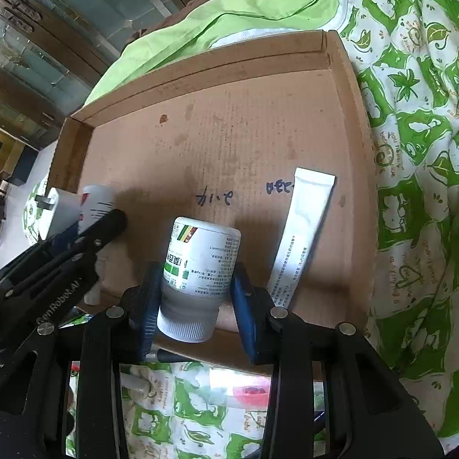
What's the actual width across the white bottle seen at (202, 250)? Answer in a sentence.
Answer:
To grasp the white bottle seen at (202, 250), the gripper must open about 3.0 cm.
I'm trying to tell which is farther from the camera, the white tube seen at (312, 189) or the white bottle seen at (202, 250). Answer in a sentence.
Answer:
Depth comparison of the white tube seen at (312, 189) and the white bottle seen at (202, 250): the farther is the white tube.
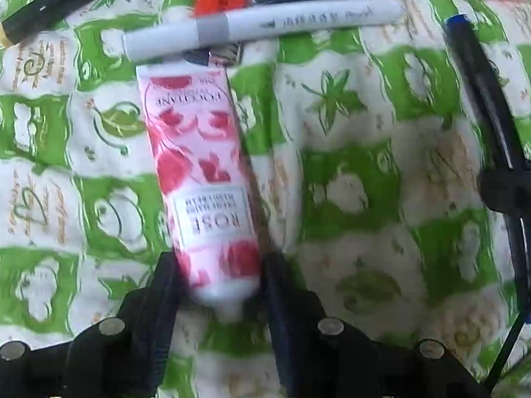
What's the actual width across the pink rose-print tube seen at (186, 101)? Answer in a sentence.
Answer:
To grasp the pink rose-print tube seen at (186, 101), the gripper must open about 3.0 cm.
